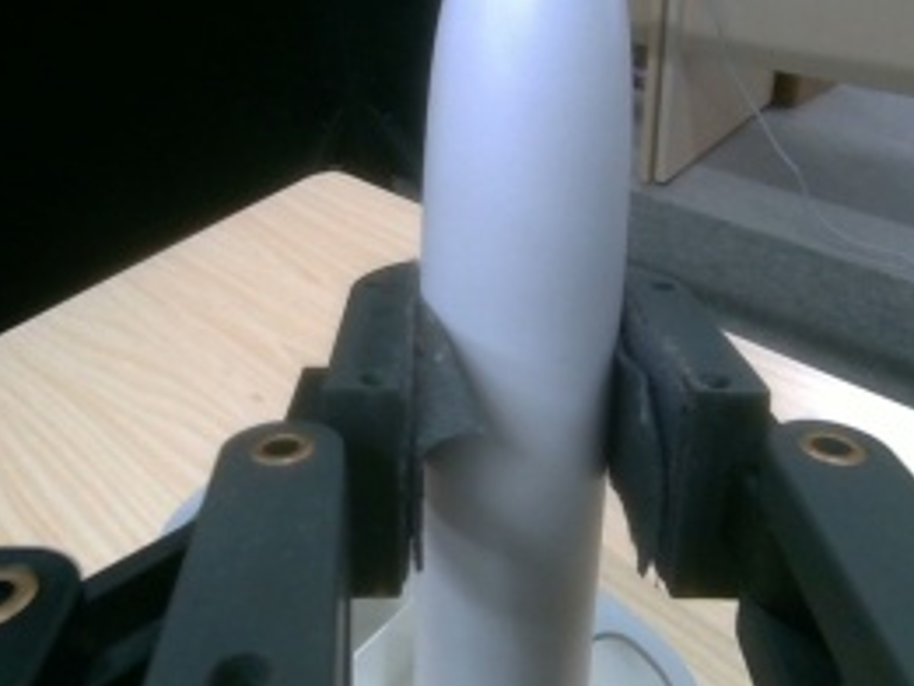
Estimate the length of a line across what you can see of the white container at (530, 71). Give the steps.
Physical size ≈ 2.4 cm
Opposite edges: (421, 269), (620, 278)
Apparent size = √((620 - 421)² + (278 - 269)²) = 199 px
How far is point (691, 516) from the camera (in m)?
0.075
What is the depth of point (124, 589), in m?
0.064
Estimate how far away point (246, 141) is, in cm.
115.1
